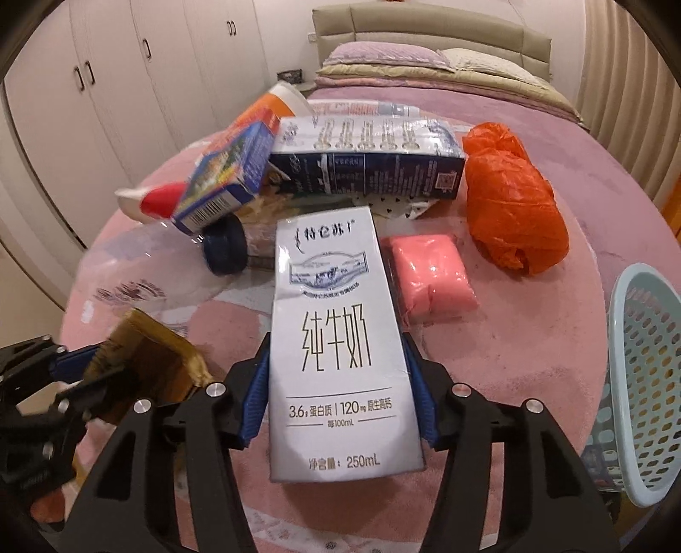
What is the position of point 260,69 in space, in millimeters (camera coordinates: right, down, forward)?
(-655, -1712, 1584)

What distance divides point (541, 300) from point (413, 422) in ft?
0.36

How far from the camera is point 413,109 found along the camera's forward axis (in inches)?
7.89

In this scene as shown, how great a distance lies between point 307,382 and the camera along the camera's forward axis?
0.09 meters

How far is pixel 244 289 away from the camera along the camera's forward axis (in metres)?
0.15

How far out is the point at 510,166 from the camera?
4.46 inches

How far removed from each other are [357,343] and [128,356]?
11.0 cm

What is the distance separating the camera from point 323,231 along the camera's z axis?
0.400ft

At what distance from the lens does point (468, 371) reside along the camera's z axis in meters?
0.11

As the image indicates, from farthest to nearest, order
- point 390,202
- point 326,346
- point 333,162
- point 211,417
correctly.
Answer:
point 390,202 > point 333,162 > point 326,346 > point 211,417

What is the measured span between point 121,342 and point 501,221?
0.20m

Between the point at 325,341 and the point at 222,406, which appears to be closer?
the point at 222,406

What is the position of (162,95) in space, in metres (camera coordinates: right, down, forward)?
(-0.849, -0.865, 0.803)

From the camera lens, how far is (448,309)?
4.41 inches

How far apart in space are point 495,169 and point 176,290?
216 millimetres

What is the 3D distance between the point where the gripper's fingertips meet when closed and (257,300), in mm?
57

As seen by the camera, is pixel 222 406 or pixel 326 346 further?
pixel 326 346

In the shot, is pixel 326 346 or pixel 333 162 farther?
pixel 333 162

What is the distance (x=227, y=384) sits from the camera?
7.8cm

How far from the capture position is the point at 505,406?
6.9 centimetres

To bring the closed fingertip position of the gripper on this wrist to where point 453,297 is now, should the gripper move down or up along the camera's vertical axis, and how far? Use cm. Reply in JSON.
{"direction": "up", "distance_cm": 2.8}

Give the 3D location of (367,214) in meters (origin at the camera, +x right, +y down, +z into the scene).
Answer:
(0.013, -0.030, 0.124)

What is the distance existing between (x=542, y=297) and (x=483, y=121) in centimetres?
97.7

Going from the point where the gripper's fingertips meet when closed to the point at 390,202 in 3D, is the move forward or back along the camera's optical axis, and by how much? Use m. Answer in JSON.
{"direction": "forward", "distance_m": 0.027}

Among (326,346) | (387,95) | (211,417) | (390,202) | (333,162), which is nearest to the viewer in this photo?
(211,417)

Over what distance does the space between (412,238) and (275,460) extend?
117mm

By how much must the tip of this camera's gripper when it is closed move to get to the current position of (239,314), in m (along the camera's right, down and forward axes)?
(-0.059, -0.015, 0.014)
